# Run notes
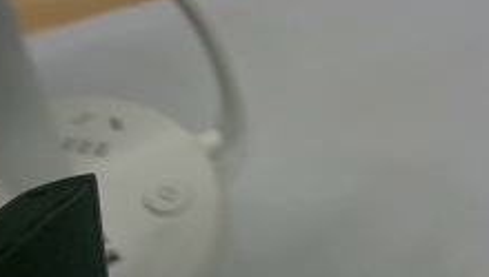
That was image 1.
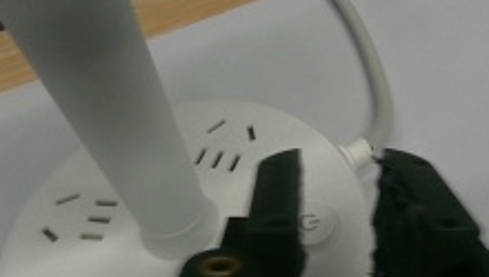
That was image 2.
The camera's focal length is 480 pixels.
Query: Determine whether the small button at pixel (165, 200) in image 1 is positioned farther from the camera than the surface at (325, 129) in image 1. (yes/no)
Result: no
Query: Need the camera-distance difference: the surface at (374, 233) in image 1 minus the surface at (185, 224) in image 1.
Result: About 3.1 cm further away.
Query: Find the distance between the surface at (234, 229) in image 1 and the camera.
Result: Roughly 20.4 cm.
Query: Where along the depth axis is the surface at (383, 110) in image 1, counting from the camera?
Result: Approximately 25.7 cm.
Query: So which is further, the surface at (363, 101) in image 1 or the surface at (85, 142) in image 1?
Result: Probably the surface at (363, 101) in image 1.
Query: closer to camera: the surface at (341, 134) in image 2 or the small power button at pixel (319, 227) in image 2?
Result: The small power button at pixel (319, 227) in image 2 sits closer.
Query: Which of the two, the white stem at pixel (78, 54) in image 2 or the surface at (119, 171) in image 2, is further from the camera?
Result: The surface at (119, 171) in image 2 is the farther one.
